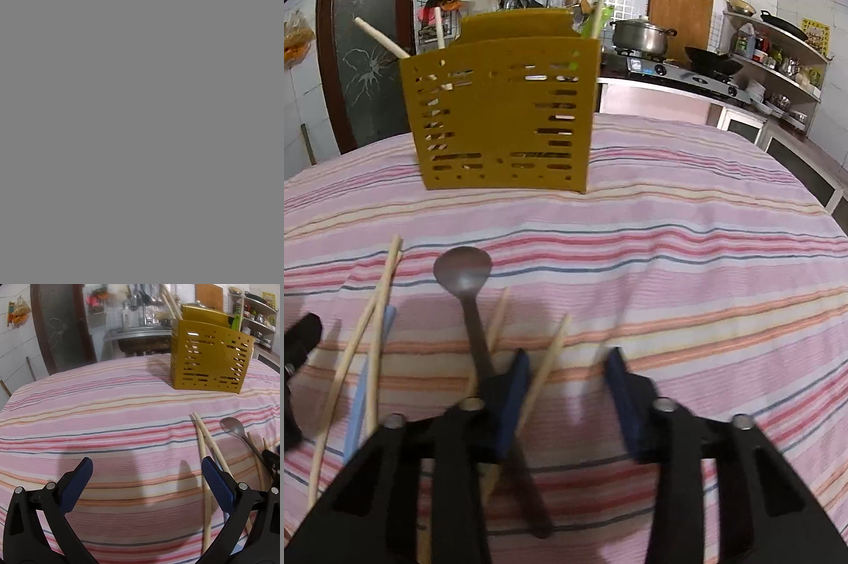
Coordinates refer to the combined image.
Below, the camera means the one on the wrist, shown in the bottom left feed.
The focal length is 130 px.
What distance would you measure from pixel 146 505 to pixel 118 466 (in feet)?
0.175

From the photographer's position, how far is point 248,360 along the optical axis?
168 millimetres

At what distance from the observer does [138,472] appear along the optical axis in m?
0.136

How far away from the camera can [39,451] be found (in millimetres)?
157

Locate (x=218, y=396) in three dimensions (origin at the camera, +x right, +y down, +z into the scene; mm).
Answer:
(144, -51, 212)

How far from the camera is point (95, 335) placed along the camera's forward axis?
1138 millimetres

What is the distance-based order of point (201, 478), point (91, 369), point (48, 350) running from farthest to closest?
point (48, 350)
point (91, 369)
point (201, 478)

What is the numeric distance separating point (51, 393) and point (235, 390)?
417 mm

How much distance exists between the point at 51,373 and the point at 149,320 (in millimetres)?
1300

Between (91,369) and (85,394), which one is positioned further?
(91,369)

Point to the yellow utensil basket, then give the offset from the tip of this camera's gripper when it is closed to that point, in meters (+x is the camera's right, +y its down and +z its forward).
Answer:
(209,361), offset (0.113, -0.140, 0.058)

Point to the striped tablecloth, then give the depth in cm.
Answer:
(125, 417), 19.2 cm

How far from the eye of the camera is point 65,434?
0.178 meters

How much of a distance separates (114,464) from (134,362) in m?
0.276

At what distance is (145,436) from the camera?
0.168 m

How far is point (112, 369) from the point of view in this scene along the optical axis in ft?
1.002

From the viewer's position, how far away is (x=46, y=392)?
0.271 meters

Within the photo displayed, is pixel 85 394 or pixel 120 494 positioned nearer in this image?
pixel 120 494

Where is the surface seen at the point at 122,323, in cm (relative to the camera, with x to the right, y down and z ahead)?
(-19.6, -103.3, 108.1)
